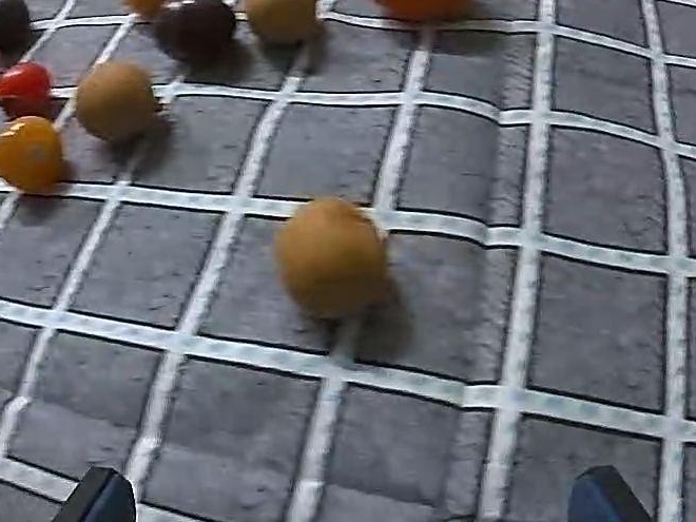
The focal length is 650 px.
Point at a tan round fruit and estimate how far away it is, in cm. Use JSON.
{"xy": [332, 258], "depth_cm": 13.8}
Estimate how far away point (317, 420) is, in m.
0.141
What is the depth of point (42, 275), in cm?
17.0
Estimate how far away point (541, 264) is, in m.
0.154
